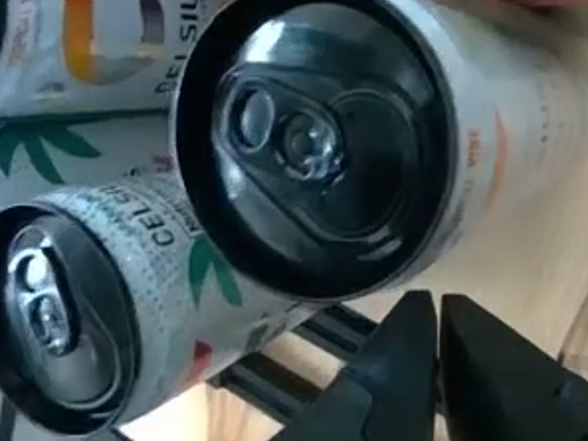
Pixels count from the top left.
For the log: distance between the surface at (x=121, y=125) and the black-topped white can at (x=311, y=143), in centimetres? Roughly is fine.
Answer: Straight line: 11 centimetres.
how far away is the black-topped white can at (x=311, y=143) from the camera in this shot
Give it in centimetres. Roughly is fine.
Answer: Looks like 12 centimetres.
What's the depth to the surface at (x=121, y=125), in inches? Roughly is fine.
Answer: Its depth is about 8 inches.
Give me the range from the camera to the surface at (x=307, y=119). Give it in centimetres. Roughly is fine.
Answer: Roughly 12 centimetres from the viewpoint.
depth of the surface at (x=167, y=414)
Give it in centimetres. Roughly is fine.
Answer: Looks like 43 centimetres.
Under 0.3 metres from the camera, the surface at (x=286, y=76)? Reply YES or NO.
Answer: YES
